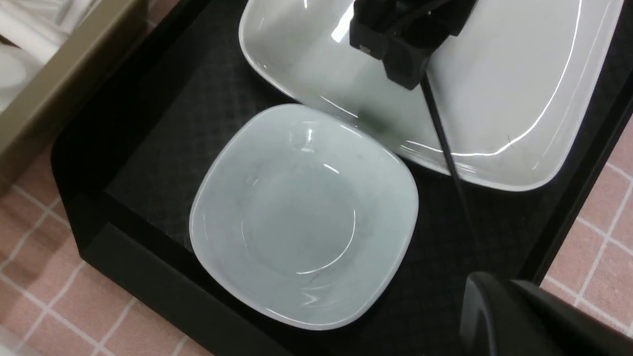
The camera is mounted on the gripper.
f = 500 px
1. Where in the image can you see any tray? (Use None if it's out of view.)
(142, 159)
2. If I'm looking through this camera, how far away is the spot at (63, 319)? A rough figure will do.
31 centimeters
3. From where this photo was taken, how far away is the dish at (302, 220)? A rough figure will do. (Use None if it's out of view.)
33 centimeters
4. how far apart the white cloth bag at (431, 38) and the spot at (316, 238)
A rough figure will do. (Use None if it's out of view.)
None
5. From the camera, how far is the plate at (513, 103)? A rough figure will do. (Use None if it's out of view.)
36 centimeters
